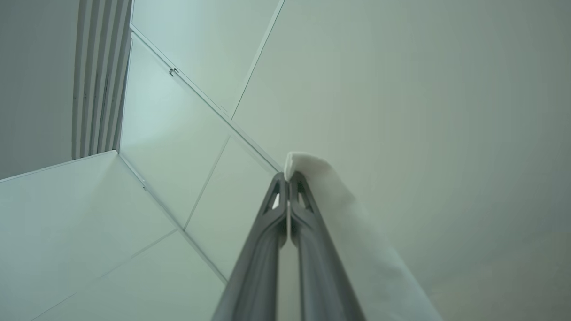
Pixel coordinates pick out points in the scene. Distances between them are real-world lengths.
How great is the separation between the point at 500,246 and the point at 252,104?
2.964ft

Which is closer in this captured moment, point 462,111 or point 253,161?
point 462,111

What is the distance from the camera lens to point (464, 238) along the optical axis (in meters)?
0.668

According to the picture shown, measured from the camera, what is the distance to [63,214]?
1103mm

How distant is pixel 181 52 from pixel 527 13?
44.48 inches

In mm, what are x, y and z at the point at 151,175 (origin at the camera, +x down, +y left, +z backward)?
(90, 803, -1360)

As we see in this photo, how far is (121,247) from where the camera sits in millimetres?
1147

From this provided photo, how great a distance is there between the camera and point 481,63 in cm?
54.0

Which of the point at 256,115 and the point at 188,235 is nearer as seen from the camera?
the point at 256,115

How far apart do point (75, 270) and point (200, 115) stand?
0.909 metres

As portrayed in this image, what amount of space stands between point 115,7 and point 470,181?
5.538ft

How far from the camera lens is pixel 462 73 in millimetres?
566

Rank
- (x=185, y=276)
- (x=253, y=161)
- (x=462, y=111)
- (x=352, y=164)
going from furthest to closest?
(x=185, y=276)
(x=253, y=161)
(x=352, y=164)
(x=462, y=111)

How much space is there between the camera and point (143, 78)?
1171 mm

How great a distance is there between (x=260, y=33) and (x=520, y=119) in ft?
2.576

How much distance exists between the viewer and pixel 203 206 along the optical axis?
1209 mm

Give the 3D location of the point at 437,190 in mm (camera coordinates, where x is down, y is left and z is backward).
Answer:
(87, -441, -672)

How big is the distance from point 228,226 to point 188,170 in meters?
0.360

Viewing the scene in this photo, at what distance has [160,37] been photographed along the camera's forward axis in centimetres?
104.4

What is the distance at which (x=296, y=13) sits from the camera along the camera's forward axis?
2.418ft

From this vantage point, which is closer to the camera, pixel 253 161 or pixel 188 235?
pixel 253 161

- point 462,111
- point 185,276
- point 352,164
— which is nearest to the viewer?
point 462,111

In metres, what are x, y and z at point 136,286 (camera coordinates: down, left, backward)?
(0.608, 0.718, -1.073)
